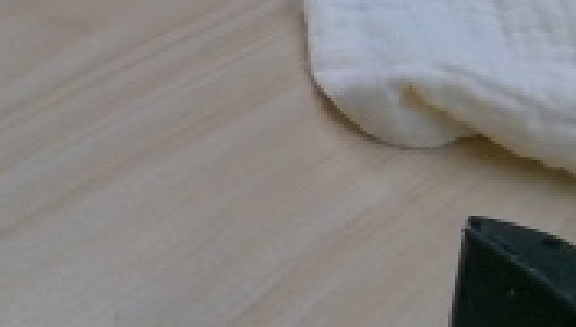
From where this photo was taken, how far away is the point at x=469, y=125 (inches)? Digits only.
9.4

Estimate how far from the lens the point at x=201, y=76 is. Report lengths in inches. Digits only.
8.4

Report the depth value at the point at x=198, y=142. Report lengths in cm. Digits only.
19.5

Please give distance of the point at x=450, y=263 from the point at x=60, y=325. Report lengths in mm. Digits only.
109

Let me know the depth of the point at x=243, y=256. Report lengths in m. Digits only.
0.176

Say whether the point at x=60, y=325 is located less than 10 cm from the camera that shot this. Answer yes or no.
No

